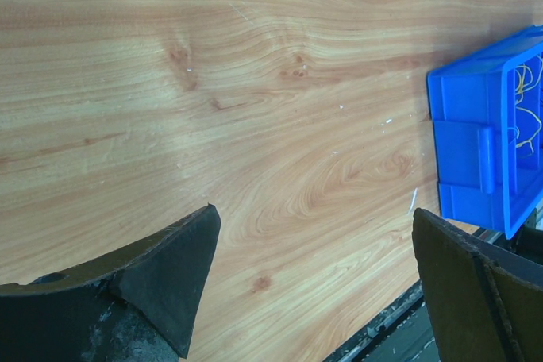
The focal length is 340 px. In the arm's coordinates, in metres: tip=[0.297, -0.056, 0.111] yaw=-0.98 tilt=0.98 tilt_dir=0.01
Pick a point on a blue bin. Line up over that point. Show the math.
Blue bin: pixel (494, 113)
Where the gripper would land: (212, 183)
Error right in the picture ≈ 0.265 m
Error up in the picture ≈ 0.056 m
Picture right, in the arm's axes = (cos(yaw), sin(yaw)) = (cos(-0.98), sin(-0.98)) = (0.557, -0.830)
Picture up, in the arm's axes = (-sin(yaw), cos(yaw)) = (0.830, 0.557)
Move = error right × picture right + error up × picture up = 0.265 × (0.557, -0.830) + 0.056 × (0.830, 0.557) = (0.194, -0.189) m
Goal = tip + move = (0.297, -0.056) + (0.194, -0.189) = (0.491, -0.245) m
Distance to move = √(0.194² + (-0.189)²) = 0.271 m
Lined up already (within 0.02 m)? 0.271 ≥ 0.02, so no
